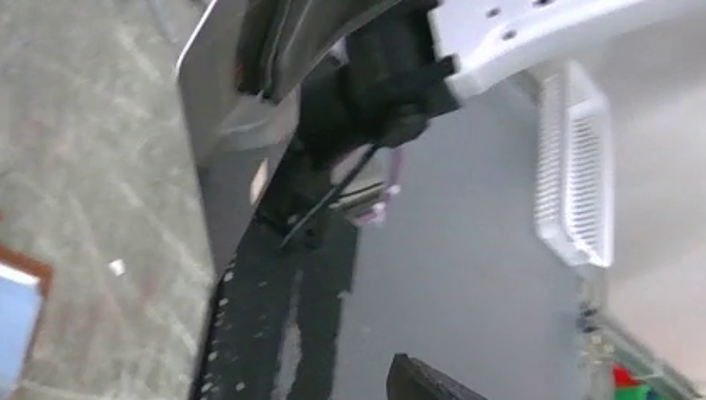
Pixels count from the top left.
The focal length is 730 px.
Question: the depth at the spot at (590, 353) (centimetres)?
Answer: 90.2

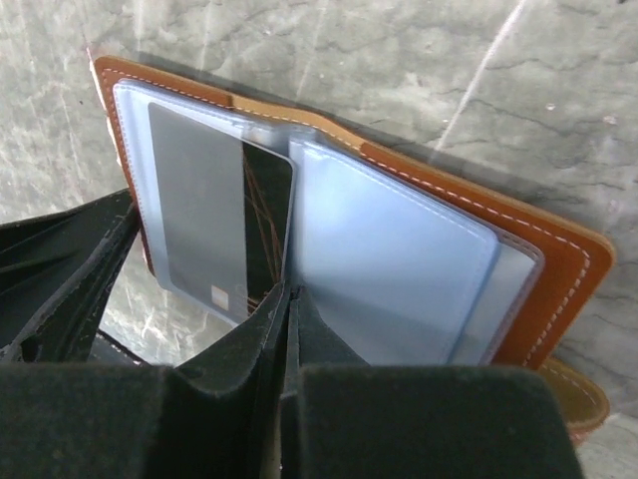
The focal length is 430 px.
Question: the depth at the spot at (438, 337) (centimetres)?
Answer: 12.1

